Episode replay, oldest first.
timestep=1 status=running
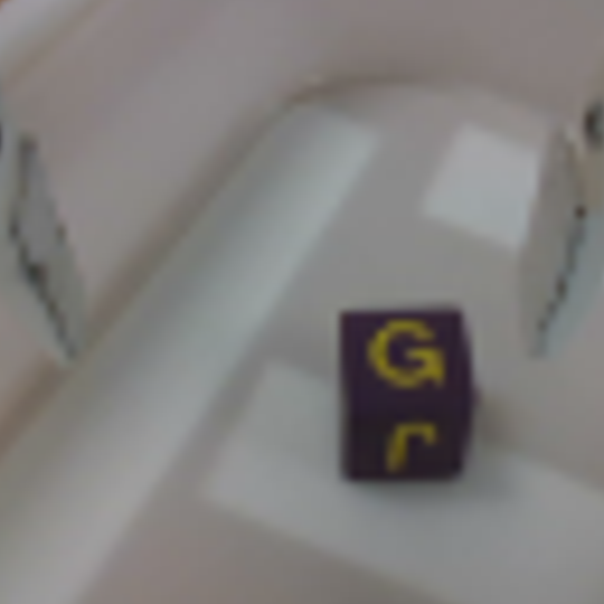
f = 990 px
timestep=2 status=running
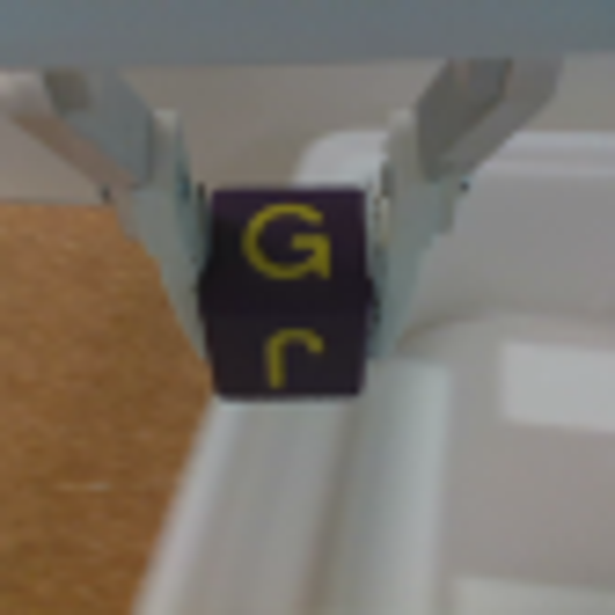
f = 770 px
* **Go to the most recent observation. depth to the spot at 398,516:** 32.9 centimeters.
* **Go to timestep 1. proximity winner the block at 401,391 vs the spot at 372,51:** The block at 401,391.
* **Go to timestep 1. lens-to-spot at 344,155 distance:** 35.4 centimeters.
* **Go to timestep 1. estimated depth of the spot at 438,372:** 25.6 centimeters.
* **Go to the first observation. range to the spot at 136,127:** 30.7 centimeters.
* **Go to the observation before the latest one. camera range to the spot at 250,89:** 35.4 centimeters.
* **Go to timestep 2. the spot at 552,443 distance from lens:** 34.4 centimeters.
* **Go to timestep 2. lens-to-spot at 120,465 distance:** 37.7 centimeters.
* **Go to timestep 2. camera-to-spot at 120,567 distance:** 34.1 centimeters.
